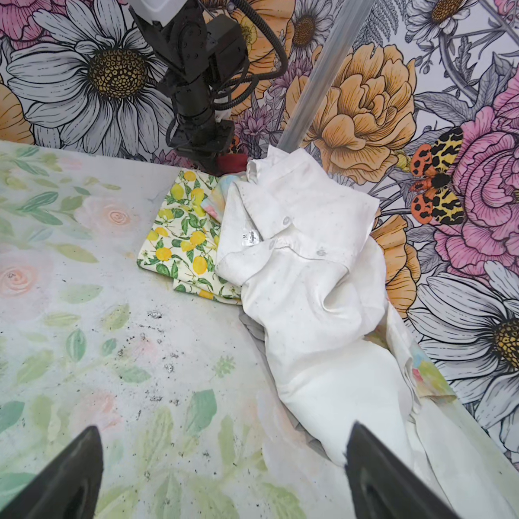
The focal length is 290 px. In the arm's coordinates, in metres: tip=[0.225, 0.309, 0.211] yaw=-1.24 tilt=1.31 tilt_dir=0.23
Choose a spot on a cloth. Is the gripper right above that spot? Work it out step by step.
Cloth: at (176, 253)
Where the gripper would land: below the image
Error right in the image ≈ -0.004 m
Error up in the image ≈ 0.280 m
Image right, in the arm's axes = (cos(yaw), sin(yaw)) = (cos(-1.24), sin(-1.24)) = (0.325, -0.946)
Image up, in the arm's axes = (-sin(yaw), cos(yaw)) = (0.946, 0.325)
Move = error right · image right + error up · image up = -0.004 · (0.325, -0.946) + 0.280 · (0.946, 0.325) = (0.264, 0.095) m
Target = tip + move = (0.225, 0.309) + (0.264, 0.095) = (0.489, 0.404) m
Length of the move = √(0.264² + 0.095²) = 0.281 m
Lined up (within 0.02 m)? 0.281 ≥ 0.02, so no
